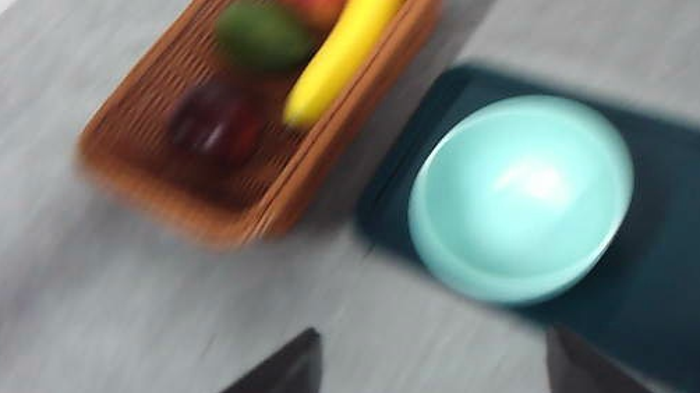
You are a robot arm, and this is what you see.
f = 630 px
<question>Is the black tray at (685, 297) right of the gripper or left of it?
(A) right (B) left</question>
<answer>A</answer>
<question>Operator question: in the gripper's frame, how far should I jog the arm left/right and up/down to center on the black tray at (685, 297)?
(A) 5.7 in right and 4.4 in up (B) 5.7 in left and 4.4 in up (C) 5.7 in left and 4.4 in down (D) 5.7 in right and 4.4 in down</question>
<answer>D</answer>
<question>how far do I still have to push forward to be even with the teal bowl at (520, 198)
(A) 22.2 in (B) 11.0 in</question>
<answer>B</answer>
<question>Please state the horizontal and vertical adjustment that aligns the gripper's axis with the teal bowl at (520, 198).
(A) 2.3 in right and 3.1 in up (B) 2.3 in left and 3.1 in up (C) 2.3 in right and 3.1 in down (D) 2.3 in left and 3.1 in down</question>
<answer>C</answer>
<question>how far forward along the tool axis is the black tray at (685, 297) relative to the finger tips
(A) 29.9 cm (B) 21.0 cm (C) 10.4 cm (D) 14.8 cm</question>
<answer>B</answer>
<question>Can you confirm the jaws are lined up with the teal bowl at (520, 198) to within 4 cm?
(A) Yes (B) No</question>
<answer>B</answer>
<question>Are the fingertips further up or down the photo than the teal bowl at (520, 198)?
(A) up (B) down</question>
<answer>B</answer>
